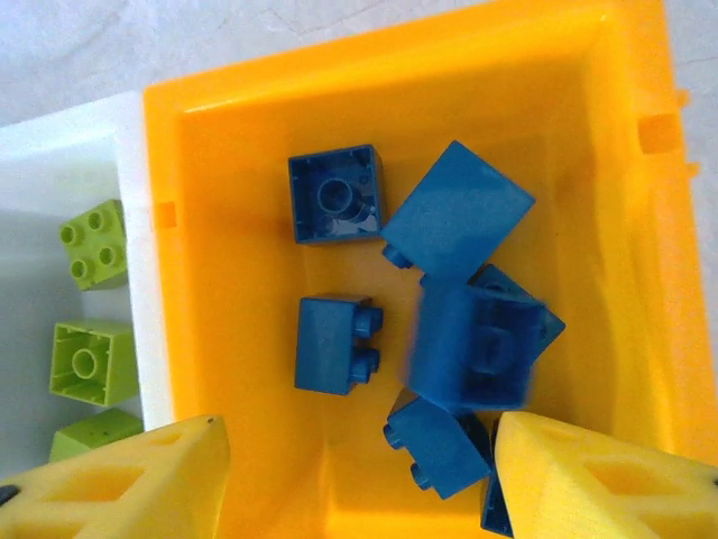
[request] Is the orange-yellow bin seen at (557, 89) more or less of a hazard to an arm working on the left side of the view than to one on the right?
[reply] Less
[request] Would pushing the square lime brick seen at (93, 370) to the left, as seen from the camera, move it toward the square blue brick seen at (334, 184)?
[reply] No
[request] If the square lime brick seen at (93, 370) were turned to face the square blue brick seen at (334, 184), would it be facing to the left or right in the photo?
[reply] Right
